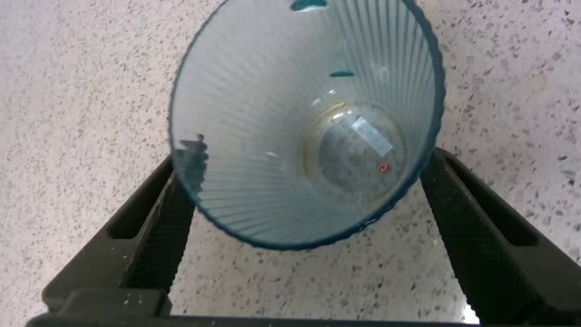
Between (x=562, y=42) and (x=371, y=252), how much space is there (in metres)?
0.146

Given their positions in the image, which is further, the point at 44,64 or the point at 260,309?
the point at 44,64

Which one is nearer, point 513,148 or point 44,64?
point 513,148

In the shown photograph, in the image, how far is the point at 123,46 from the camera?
28.8 centimetres

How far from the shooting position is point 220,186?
0.113 metres

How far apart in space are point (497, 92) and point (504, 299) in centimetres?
12.4

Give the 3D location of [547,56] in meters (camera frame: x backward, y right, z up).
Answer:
(-0.148, 0.134, 0.054)

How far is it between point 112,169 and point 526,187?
0.311 m

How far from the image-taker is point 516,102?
0.496ft

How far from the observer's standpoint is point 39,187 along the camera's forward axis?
32.0 centimetres

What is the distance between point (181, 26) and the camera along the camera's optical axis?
25.8 centimetres

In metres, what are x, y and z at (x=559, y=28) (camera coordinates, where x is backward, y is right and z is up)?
(-0.148, 0.139, 0.068)

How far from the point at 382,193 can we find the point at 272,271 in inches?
3.55

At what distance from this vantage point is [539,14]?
151 millimetres

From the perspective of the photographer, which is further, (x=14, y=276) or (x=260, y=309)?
(x=14, y=276)

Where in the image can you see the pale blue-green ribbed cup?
(271,118)

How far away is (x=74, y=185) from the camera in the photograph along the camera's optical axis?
294 mm

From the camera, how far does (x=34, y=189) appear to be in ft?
1.062
